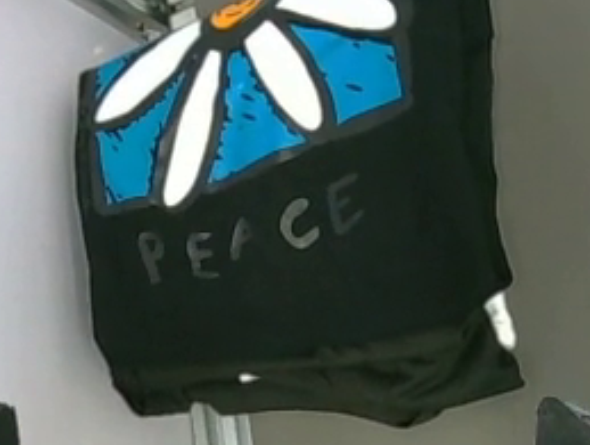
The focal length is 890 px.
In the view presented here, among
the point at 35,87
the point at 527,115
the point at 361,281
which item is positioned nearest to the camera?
the point at 361,281

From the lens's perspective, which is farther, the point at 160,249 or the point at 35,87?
the point at 35,87

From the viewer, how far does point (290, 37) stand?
0.462 meters

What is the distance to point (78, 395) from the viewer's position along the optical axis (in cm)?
49.9

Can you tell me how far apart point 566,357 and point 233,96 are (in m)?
0.216

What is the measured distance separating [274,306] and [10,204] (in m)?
0.158

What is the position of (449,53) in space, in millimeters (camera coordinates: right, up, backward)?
(71, 77, -423)

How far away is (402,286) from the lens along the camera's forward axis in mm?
434

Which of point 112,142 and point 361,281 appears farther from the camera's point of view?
point 112,142

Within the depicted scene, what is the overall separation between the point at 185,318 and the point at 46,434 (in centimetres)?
9.8

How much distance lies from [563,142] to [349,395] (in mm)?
173

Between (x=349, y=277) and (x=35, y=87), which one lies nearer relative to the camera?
(x=349, y=277)

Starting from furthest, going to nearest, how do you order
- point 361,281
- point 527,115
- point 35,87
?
point 35,87
point 527,115
point 361,281

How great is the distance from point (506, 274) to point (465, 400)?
78 mm

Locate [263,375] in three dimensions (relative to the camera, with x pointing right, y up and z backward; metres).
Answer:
(-0.018, -0.085, -0.488)

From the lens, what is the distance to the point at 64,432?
0.483 m

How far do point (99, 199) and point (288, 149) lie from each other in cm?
11.8

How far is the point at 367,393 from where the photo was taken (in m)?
0.463

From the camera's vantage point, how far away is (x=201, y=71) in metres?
0.486

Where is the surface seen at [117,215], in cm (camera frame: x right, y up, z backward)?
(-9.9, 0.3, -49.6)

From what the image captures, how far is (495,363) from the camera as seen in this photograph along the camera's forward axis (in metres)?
0.443

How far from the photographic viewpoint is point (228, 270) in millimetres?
474

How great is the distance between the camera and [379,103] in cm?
43.4
